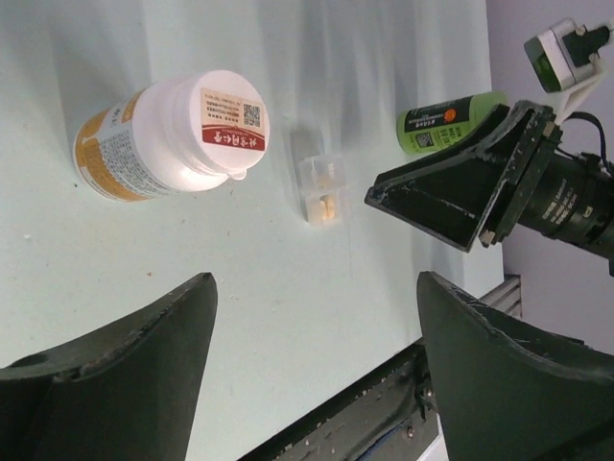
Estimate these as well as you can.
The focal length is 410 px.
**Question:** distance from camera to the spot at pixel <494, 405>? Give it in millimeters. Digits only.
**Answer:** 82

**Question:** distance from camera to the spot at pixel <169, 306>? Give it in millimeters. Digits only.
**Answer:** 109

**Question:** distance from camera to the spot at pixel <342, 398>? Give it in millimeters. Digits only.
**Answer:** 378

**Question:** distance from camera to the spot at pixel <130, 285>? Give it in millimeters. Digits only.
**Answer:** 237

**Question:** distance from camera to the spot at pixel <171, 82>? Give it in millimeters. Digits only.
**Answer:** 162

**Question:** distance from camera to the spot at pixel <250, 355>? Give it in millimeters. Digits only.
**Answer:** 300

